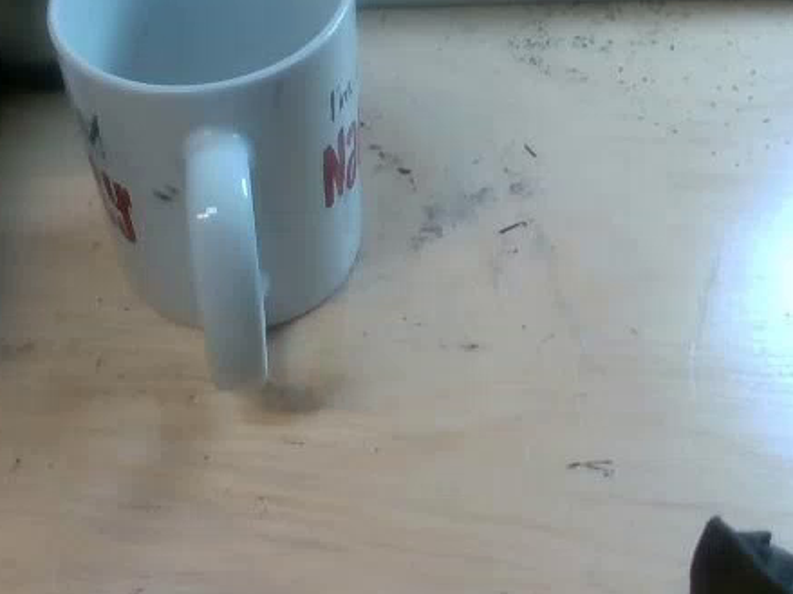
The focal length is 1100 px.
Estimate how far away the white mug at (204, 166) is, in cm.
31.5
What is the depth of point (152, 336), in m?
0.350
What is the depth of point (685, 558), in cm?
28.7
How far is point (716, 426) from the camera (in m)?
0.309
